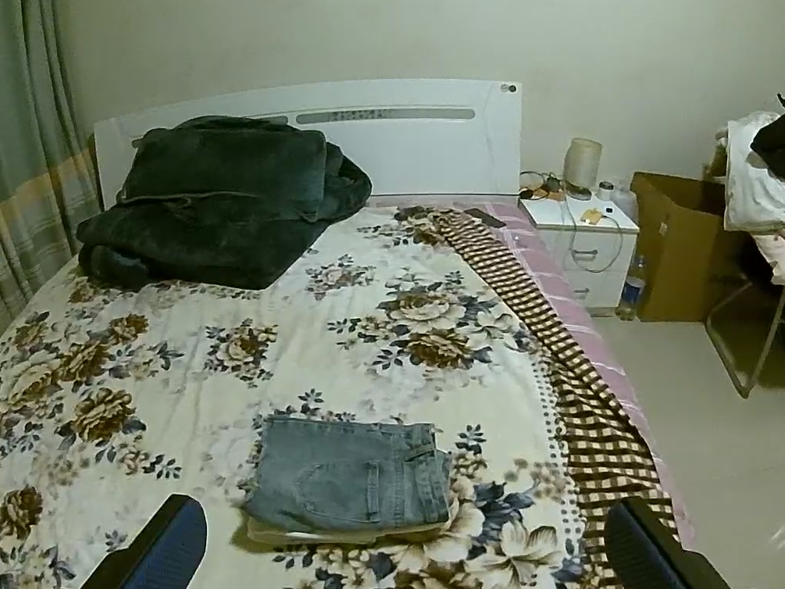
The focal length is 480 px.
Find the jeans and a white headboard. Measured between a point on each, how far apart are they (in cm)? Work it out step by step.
Jeans: at (326, 477), depth ≈ 75.5 cm
White headboard: at (422, 135), depth ≈ 172.9 cm
Difference in the image plane ≈ 108.1 cm
Depth difference = 172.9 - 75.5 = 97.4 cm
Total distance = √(difference in the image plane² + depth difference²) = √(108.1² + 97.4²) = 145.5 cm
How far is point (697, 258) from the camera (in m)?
1.741
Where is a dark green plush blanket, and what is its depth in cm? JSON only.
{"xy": [222, 198], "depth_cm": 136.4}
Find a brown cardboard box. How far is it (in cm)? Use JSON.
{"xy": [686, 248], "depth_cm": 171.6}
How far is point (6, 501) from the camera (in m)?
0.726
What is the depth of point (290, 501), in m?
0.703
